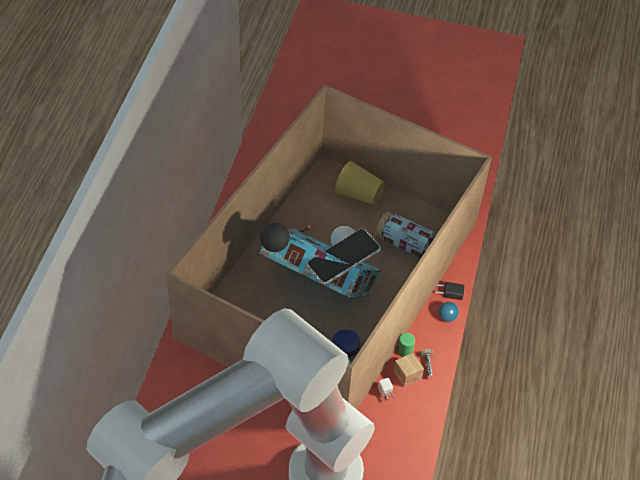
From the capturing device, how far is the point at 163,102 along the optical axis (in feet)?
8.469

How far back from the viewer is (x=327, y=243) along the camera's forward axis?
245.6cm

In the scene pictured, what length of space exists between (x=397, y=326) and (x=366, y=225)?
348 mm

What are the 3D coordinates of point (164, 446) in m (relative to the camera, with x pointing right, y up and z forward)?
(-0.229, -0.304, 1.662)

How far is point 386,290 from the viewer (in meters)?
2.384

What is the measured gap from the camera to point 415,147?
95.67 inches

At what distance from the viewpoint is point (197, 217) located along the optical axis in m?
3.155

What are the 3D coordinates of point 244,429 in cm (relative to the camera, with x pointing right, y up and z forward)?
(-14.5, -36.5, 217.0)

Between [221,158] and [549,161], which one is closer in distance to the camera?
[221,158]

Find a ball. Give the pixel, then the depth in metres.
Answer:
(274, 237), 2.216 metres

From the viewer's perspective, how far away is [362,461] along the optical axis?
7.016 feet

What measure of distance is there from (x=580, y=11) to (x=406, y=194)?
1.756 metres

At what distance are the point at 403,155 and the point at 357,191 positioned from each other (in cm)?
12.8

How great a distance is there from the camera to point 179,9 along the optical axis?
8.371ft

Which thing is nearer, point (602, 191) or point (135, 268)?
point (135, 268)

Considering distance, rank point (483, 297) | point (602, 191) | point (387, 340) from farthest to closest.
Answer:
point (602, 191) → point (483, 297) → point (387, 340)

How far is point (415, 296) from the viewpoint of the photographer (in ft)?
7.367

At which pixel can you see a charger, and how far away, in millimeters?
(452, 290), 2367 millimeters

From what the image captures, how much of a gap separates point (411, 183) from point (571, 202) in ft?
3.519
